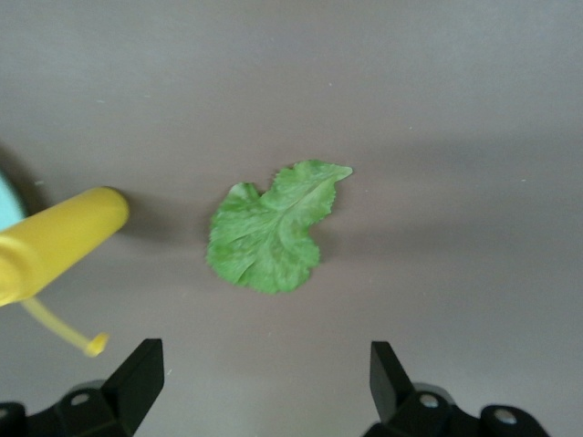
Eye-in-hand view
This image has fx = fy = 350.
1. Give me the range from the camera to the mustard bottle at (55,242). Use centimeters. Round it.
25
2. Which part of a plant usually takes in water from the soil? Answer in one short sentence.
The roots usually take in water from the soil.
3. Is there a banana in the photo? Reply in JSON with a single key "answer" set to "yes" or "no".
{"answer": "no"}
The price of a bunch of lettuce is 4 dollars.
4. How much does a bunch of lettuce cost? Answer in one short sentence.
A bunch of lettuce costs 4 dollars.
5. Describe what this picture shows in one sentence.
A green leaf lies on a plain grey surface, with a yellow object and a bit of something light blue at the left edge and two black gripper fingers at the bottom.
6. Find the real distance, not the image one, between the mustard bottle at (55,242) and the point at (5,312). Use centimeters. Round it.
24
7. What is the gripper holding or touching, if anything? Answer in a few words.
Nothing; it's open and empty.
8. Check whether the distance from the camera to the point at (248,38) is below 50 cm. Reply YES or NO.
YES
